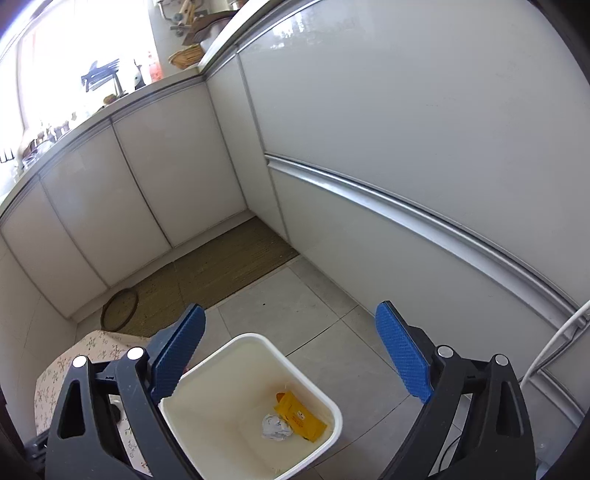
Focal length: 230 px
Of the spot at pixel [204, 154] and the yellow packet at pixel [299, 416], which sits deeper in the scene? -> the spot at pixel [204, 154]
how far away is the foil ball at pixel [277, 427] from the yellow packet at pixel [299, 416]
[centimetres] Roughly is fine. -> ~6cm
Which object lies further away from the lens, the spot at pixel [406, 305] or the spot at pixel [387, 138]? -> the spot at pixel [406, 305]
